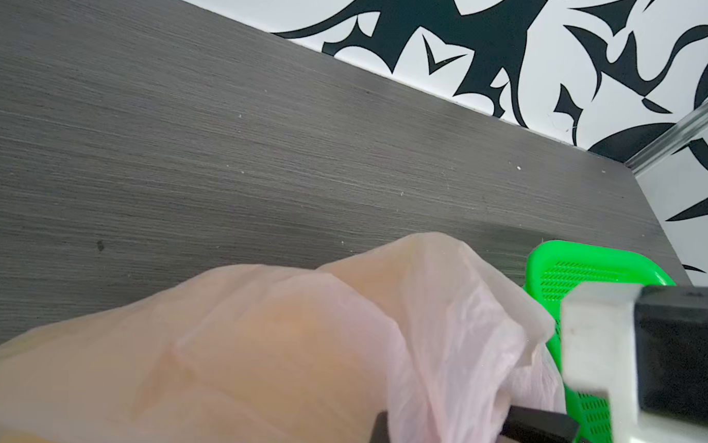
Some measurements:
* **the spot at column 309, row 11 distance from lens:** 20.4 inches
* **closer to camera (the spot at column 211, row 117 vs the spot at column 74, row 298):** The spot at column 74, row 298
* **the spot at column 640, row 0 depth estimate:** 19.9 inches
* **shallower of the spot at column 360, row 241 and the spot at column 30, row 223:** The spot at column 30, row 223
* **the spot at column 170, row 102 distance to camera:** 15.3 inches
* **distance from the spot at column 309, row 11 to the spot at column 211, row 117:** 9.1 inches
